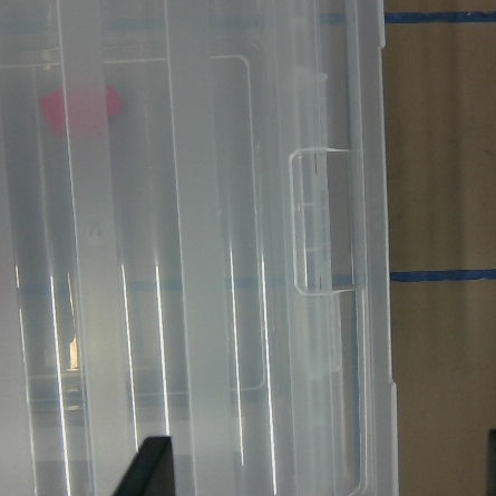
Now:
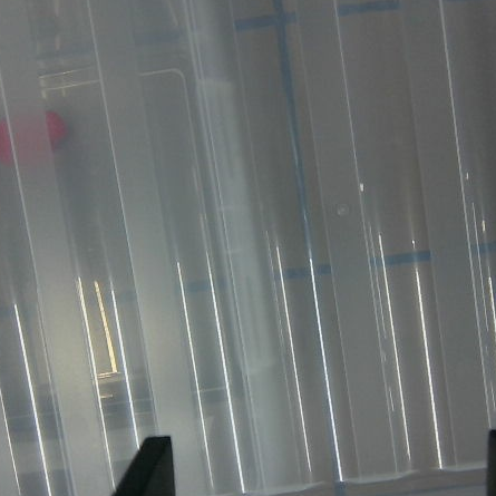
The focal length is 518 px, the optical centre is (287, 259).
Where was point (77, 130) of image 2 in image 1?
[137, 108]
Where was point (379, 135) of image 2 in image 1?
[441, 146]
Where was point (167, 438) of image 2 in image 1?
on the gripper
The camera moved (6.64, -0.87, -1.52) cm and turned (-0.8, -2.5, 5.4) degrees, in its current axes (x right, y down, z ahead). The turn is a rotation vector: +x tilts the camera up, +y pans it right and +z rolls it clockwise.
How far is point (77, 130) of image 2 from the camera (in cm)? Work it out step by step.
Same point in image 1: (137, 108)
Lens distortion: small
Corrected for the turn = (137, 108) rotated by (0.8, 2.5, -5.4) degrees = (147, 116)
Disparity in x = 147 - 77 = 70 px
Pixels from centre = 147 - 287 = -140 px
Depth = (focal length * move right - pixels from centre * move ahead) / disparity = (518 * 6.64 - (-140) * (-1.52)) / 70 = (3439.52 - 212.8) / 70 = 3226.72 / 70 = 46.1 cm
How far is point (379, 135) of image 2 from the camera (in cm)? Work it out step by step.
Same point in image 1: (441, 146)
Lens distortion: small
Corrected for the turn = (441, 146) rotated by (0.8, 2.5, -5.4) degrees = (455, 121)
Disparity in x = 455 - 379 = 76 px
Pixels from centre = 455 - 287 = 168 px
Depth = (focal length * move right - pixels from centre * move ahead) / disparity = (518 * 6.64 - 168 * (-1.52)) / 76 = (3439.52 - (-255.36)) / 76 = 3694.88 / 76 = 48.6 cm
